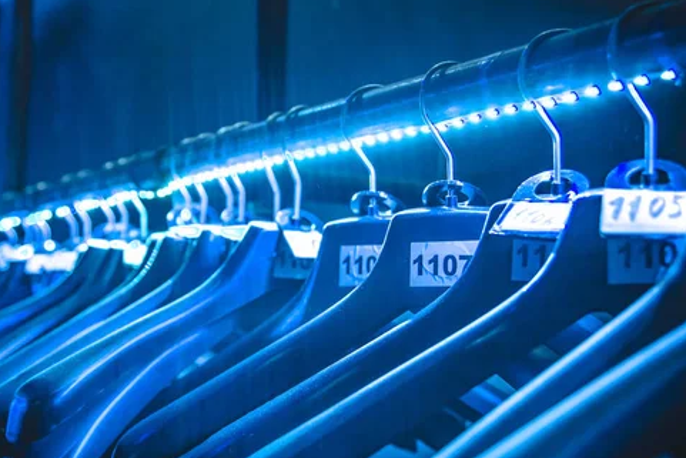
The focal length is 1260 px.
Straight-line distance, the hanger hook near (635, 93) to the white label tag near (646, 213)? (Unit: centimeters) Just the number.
6.8
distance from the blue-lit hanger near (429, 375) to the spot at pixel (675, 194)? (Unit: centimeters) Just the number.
14.6
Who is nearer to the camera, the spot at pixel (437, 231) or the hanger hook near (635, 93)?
hanger hook near (635, 93)
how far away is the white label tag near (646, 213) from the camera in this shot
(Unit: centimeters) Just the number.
59.7
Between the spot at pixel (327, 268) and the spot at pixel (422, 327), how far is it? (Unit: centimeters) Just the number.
14.8
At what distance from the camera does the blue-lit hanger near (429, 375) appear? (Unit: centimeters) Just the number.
57.7
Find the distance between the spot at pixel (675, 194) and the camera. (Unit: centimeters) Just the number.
59.4
